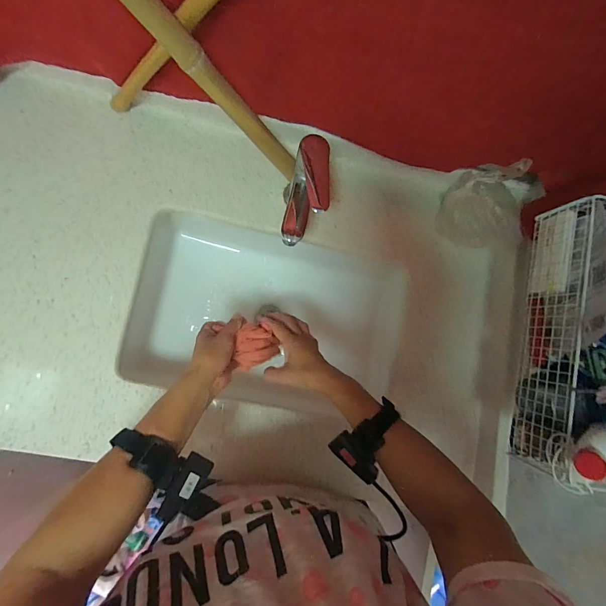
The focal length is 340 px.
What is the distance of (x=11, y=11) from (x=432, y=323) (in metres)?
0.770

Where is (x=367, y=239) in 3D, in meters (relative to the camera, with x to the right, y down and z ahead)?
(0.119, -0.117, 0.624)

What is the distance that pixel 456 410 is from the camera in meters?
0.605

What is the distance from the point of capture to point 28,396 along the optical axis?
508 millimetres

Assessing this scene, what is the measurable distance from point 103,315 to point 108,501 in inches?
12.18

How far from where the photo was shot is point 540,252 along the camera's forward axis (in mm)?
431

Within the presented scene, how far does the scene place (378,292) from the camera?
0.719m

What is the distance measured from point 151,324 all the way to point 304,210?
40.4 cm

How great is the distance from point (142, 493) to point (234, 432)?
0.213 m

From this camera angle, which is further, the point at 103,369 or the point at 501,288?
the point at 501,288

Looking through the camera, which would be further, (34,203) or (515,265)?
(515,265)

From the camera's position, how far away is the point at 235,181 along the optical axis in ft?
1.917

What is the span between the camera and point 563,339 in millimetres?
377

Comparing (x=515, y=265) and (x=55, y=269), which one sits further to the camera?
(x=515, y=265)

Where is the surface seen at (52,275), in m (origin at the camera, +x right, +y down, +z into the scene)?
(-0.397, -0.044, 0.532)

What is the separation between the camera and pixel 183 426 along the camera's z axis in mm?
398

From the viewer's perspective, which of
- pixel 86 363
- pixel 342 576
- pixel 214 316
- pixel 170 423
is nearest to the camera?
pixel 342 576

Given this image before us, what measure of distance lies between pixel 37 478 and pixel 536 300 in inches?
34.37

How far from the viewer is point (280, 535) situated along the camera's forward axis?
303 mm

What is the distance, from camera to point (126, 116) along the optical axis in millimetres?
564

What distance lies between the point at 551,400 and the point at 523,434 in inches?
2.31

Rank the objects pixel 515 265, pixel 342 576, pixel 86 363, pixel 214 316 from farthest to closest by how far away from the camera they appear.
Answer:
pixel 214 316 > pixel 515 265 > pixel 86 363 > pixel 342 576

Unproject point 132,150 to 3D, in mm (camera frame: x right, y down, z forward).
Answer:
(-287, -256, 566)
